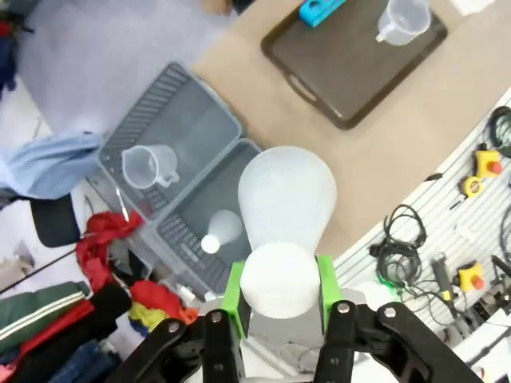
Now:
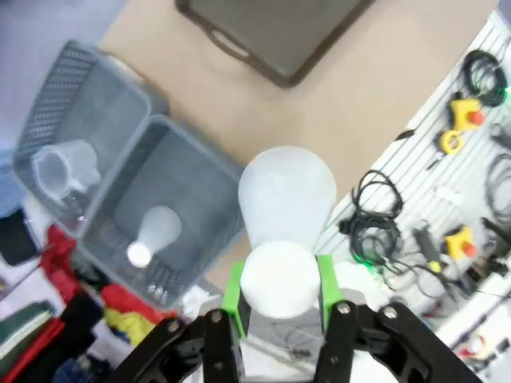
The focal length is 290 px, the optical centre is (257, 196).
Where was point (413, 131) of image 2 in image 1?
[441, 174]
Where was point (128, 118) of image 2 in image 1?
[211, 134]
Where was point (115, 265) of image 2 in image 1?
[181, 252]
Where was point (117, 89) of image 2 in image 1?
[204, 109]
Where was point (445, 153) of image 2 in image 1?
[466, 196]
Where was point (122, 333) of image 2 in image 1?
[144, 327]
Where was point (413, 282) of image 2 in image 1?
[425, 308]
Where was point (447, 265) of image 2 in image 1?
[457, 296]
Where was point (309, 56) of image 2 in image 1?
[364, 105]
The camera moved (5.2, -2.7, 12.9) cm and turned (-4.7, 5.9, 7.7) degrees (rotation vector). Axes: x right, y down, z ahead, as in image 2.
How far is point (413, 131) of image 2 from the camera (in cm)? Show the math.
Match in image 1: (441, 174)
Lens distortion: too large to triangulate
Depth by eye ~ 64.0 cm
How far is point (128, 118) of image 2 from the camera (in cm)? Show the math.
Match in image 1: (211, 134)
Lens distortion: too large to triangulate
Depth by eye ~ 52.4 cm
